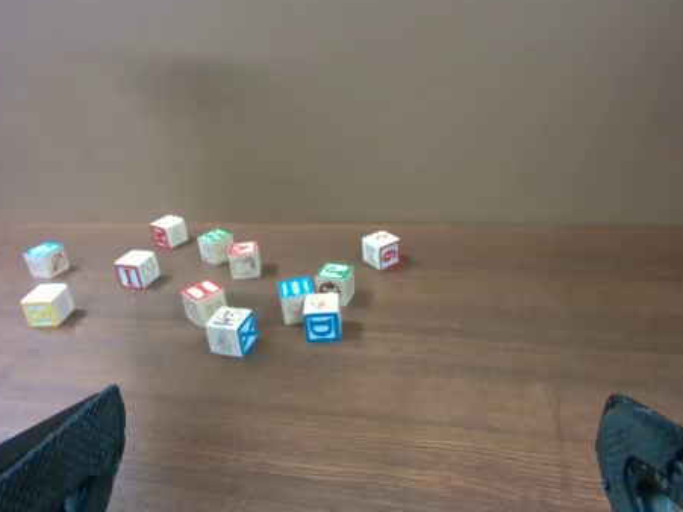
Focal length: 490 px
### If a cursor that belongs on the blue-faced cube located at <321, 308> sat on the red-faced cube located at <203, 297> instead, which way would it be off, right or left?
left

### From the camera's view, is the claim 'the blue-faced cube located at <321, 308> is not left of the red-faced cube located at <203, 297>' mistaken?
no

